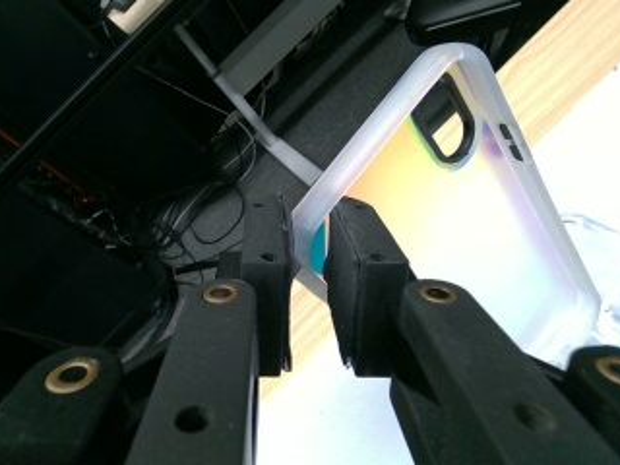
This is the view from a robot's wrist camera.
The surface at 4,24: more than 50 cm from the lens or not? yes
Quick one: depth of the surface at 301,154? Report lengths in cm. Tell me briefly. 153.4 cm or so.
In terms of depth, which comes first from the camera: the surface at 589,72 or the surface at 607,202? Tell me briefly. The surface at 607,202 is in front.
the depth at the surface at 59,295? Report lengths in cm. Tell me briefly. It's about 118.7 cm away.
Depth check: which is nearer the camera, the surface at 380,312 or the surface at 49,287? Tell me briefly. The surface at 380,312 is closer.
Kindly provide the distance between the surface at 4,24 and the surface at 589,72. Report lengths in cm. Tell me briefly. I get 140.6 cm.
